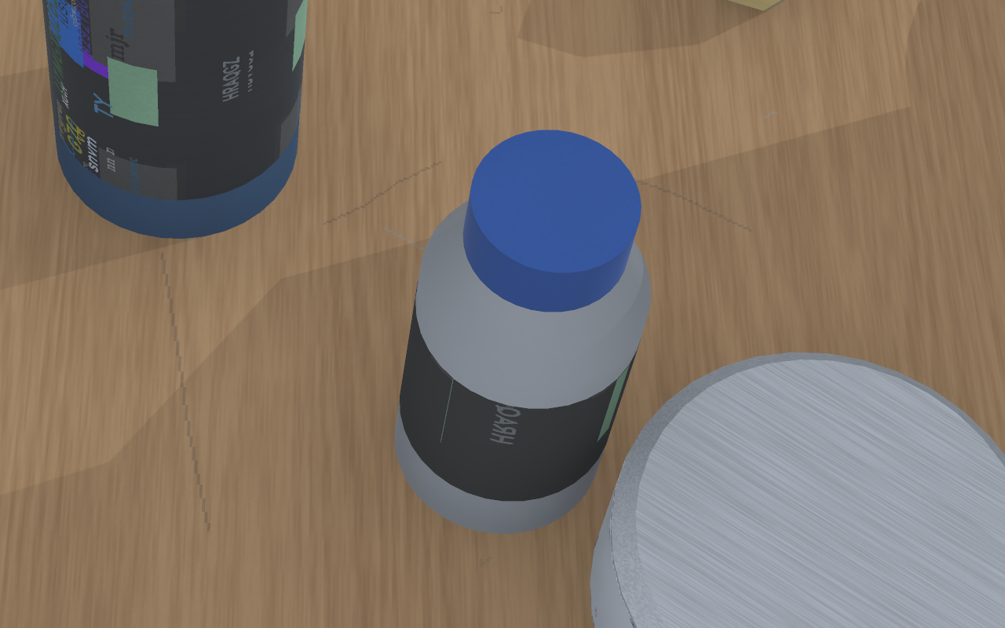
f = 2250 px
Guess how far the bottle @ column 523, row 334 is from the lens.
15.7 inches
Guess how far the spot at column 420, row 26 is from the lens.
20.5 inches
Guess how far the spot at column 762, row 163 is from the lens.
20.1 inches
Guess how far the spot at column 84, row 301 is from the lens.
18.6 inches
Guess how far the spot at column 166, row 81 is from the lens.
17.1 inches
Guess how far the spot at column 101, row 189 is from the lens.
18.7 inches
